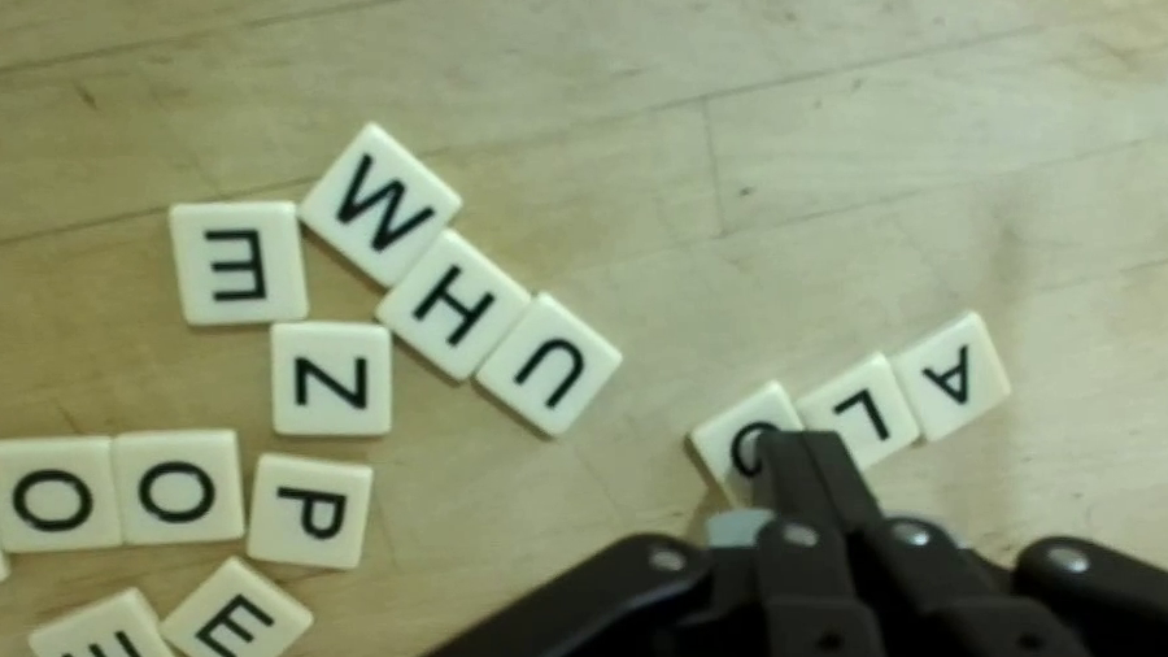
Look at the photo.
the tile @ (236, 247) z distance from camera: 5.8 in
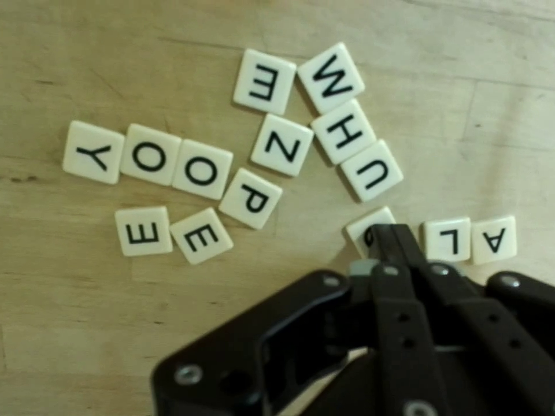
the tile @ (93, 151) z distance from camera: 5.9 in
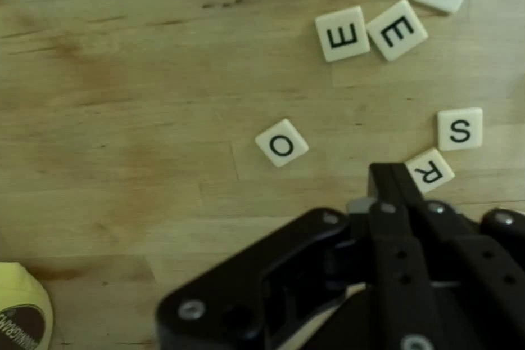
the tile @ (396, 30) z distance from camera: 6.4 in
